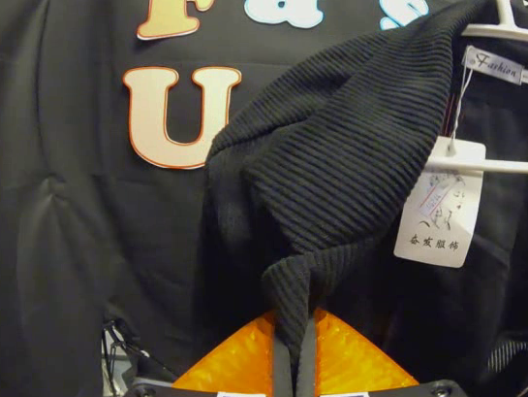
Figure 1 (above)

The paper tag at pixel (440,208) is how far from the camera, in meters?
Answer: 0.168 m
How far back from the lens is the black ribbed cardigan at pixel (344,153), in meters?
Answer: 0.124 m
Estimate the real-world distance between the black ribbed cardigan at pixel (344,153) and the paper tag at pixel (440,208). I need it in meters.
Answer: 0.092 m
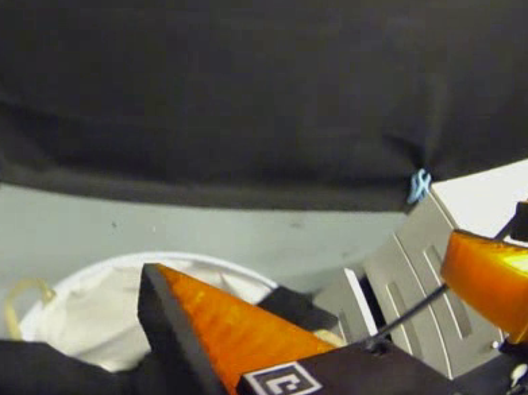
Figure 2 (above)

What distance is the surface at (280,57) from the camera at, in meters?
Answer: 0.971 m
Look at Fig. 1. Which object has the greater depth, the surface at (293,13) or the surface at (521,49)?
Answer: The surface at (293,13)
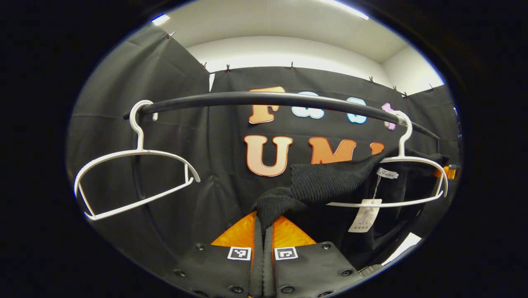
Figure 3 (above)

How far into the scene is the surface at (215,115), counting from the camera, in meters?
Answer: 0.882 m
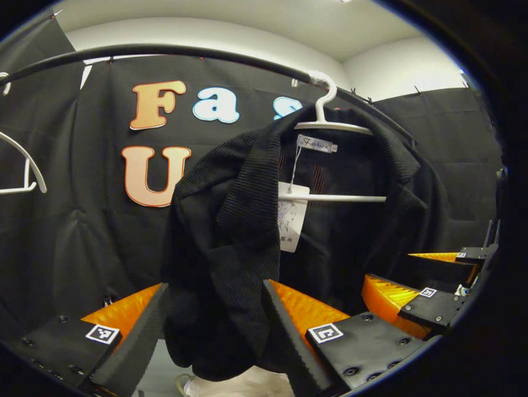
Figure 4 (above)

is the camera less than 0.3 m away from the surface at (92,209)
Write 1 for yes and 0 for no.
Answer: 0
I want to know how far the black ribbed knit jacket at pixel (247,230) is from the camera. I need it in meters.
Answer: 0.197 m
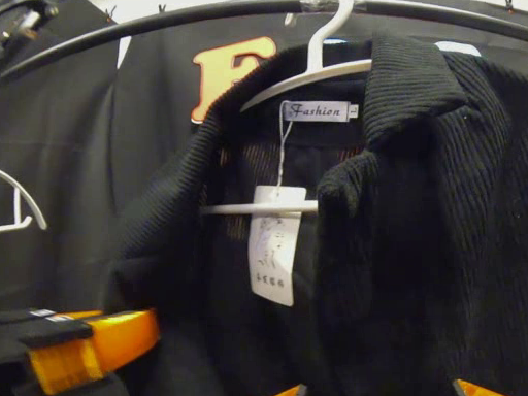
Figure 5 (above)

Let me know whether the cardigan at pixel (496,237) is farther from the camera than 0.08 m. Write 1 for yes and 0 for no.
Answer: 1
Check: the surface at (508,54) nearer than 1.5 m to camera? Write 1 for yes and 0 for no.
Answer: 1
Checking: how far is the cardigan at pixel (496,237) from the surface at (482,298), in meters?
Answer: 0.035 m
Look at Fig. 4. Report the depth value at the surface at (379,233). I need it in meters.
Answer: 0.225 m
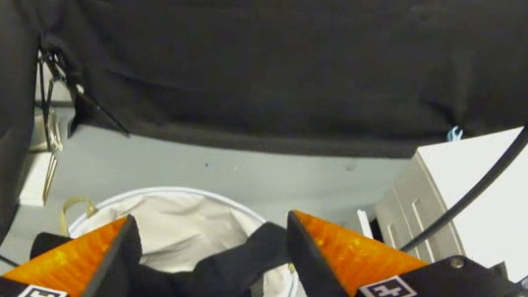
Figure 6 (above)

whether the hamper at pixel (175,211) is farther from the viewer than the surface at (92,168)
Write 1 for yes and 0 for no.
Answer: 0
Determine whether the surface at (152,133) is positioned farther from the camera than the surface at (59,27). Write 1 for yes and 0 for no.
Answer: 1
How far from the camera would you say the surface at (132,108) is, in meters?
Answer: 1.172 m
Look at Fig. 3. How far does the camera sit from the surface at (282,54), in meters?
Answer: 0.975 m
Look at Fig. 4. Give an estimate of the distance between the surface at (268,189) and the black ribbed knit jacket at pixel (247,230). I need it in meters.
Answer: 0.053 m
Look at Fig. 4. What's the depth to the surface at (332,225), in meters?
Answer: 0.243 m
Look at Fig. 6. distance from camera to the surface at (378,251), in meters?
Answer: 0.116 m
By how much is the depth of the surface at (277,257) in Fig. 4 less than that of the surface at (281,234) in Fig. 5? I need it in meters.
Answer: 0.042 m
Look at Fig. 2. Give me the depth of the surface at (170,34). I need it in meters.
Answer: 0.849 m
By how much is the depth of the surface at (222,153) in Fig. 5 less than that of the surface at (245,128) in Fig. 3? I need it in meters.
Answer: 0.636 m
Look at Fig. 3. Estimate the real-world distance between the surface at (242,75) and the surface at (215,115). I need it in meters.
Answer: 0.469 m
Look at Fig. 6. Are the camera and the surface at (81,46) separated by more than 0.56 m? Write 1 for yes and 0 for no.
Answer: 1
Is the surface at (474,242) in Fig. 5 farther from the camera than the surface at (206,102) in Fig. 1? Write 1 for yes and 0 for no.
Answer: 0
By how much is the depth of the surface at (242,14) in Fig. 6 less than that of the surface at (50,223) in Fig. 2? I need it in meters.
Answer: 0.228 m
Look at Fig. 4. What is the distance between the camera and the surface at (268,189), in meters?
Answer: 0.191 m
